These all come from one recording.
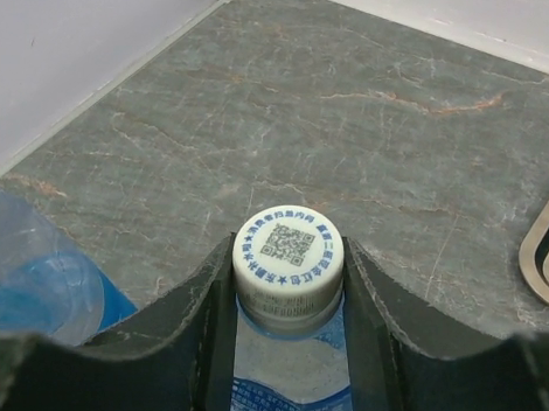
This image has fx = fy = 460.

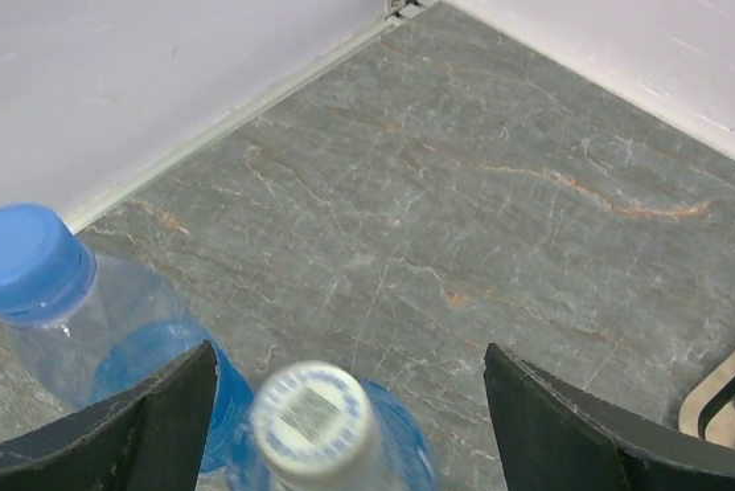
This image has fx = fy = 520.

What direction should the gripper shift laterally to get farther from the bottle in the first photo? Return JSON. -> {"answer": "right"}
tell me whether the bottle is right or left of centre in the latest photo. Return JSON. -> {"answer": "left"}
